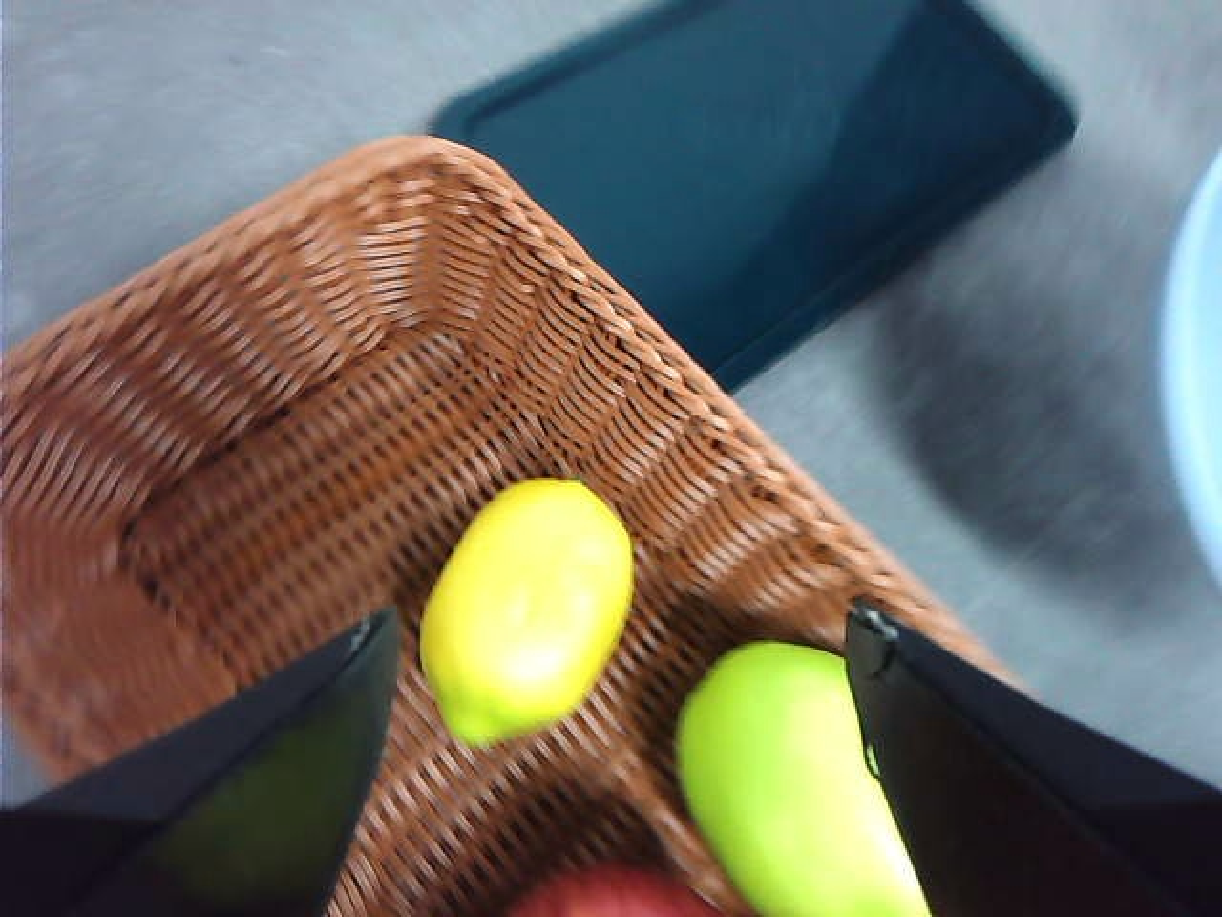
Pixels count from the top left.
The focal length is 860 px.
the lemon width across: 5.5 centimeters
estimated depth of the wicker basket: 29.4 centimeters
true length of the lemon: 7.9 centimeters
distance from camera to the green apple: 21.8 centimeters
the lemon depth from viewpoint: 23.7 centimeters
